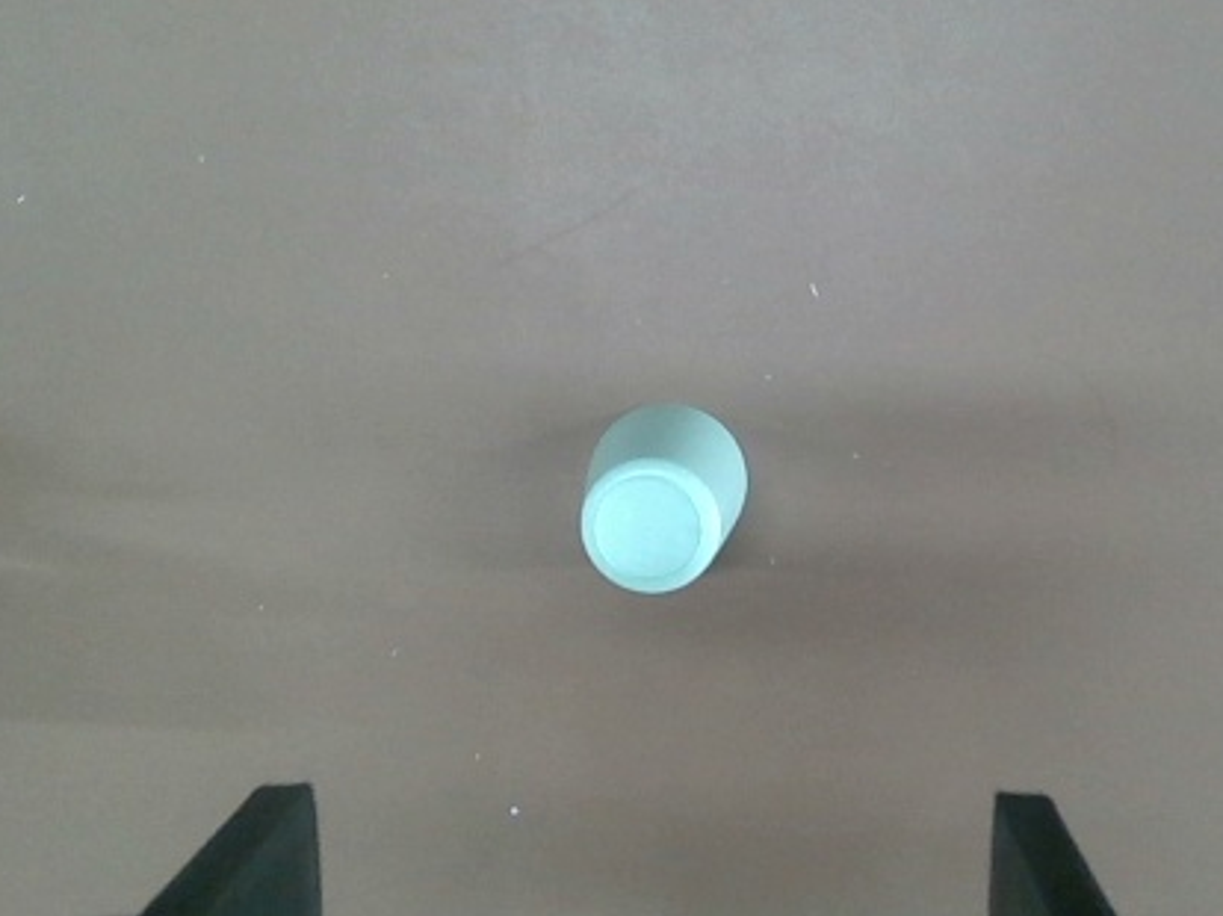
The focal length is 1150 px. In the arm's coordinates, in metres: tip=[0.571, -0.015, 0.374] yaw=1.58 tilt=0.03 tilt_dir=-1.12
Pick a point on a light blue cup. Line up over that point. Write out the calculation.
Light blue cup: pixel (666, 489)
Going straight down, the gripper lands at: (735, 426)
Error right in the picture ≈ -0.025 m
Error up in the picture ≈ -0.013 m
Picture right, in the arm's axes = (cos(yaw), sin(yaw)) = (cos(1.58), sin(1.58)) = (-0.009, 1.000)
Picture up, in the arm's axes = (-sin(yaw), cos(yaw)) = (-1.000, -0.009)
Move = error right · picture right + error up · picture up = -0.025 · (-0.009, 1.000) + (-0.013) · (-1.000, -0.009) = (0.013, -0.025) m
Target = tip + move = (0.571, -0.015) + (0.013, -0.025) = (0.584, -0.040) m
Length of the move = √(0.013² + (-0.025)²) = 0.028 m
Lined up already (within 0.02 m)? 0.028 ≥ 0.02, so no
